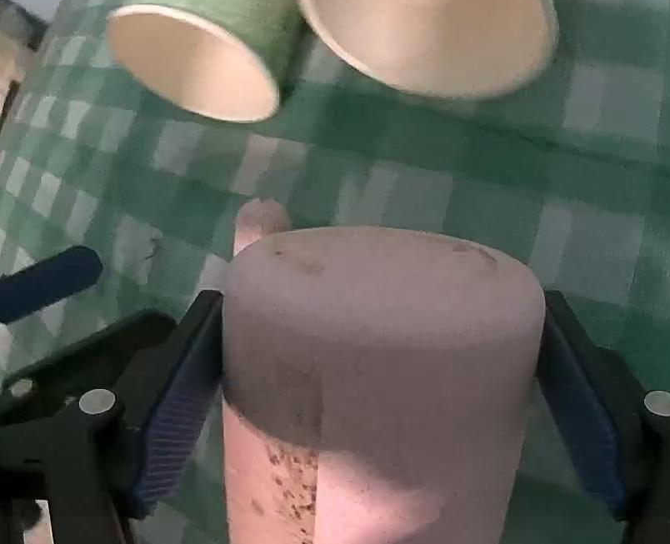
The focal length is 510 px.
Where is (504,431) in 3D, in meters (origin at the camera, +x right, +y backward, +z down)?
(0.033, -0.096, 0.033)

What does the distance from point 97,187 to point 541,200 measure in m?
0.261

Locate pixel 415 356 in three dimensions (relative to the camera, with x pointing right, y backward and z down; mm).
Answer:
(13, -85, 14)

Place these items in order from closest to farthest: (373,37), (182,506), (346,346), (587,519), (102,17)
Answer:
(346,346) < (587,519) < (373,37) < (182,506) < (102,17)

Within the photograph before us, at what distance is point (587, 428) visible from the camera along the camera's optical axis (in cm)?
7.8

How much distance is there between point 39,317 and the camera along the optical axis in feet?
1.007

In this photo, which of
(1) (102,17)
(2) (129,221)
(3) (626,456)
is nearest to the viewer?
(3) (626,456)

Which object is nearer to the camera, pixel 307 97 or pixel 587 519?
pixel 587 519

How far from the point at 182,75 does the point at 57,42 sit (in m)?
0.273

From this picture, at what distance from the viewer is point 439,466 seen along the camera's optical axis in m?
0.091

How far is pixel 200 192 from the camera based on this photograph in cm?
24.8

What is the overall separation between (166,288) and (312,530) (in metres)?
0.175

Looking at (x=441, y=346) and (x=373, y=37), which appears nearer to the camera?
(x=441, y=346)

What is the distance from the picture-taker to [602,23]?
0.162 metres

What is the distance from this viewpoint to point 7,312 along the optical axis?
18.4cm

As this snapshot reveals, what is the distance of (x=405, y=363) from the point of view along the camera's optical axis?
85 mm

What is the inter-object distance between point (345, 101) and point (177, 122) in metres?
0.109

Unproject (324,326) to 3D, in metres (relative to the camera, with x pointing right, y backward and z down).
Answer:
(-0.002, -0.088, 0.009)

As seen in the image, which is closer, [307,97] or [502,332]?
[502,332]

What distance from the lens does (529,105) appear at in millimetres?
173

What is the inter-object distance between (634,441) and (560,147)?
0.407 feet

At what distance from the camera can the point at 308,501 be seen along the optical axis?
0.312 feet

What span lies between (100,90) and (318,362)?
32.7 cm
